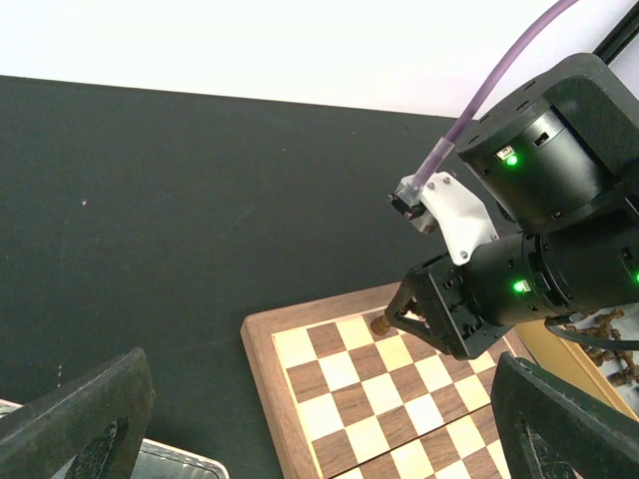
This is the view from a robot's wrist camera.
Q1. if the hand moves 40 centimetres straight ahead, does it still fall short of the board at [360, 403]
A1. Nope.

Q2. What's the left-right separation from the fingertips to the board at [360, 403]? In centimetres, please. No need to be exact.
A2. Should be 3 centimetres to the right.

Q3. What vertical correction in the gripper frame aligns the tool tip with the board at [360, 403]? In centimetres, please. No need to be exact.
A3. Move 20 centimetres down.

